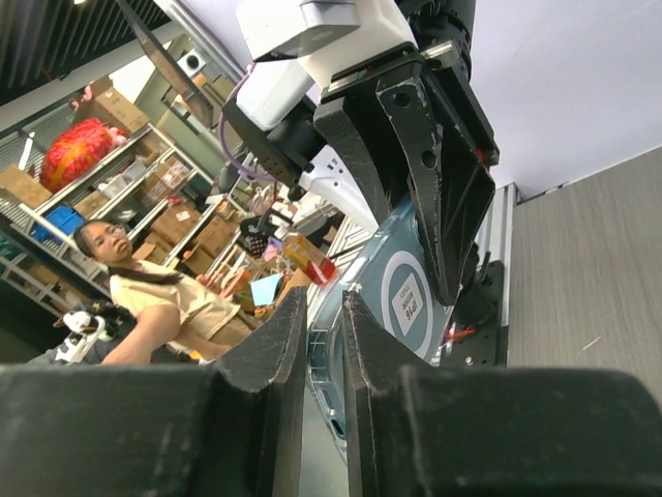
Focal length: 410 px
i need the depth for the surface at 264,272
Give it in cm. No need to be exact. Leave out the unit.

343

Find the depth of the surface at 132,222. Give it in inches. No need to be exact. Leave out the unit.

145

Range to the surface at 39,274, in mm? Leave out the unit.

3677

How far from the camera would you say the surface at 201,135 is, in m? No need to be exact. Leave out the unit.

4.40

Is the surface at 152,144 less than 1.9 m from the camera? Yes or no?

No.

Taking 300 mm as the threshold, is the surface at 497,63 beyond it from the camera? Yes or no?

Yes.

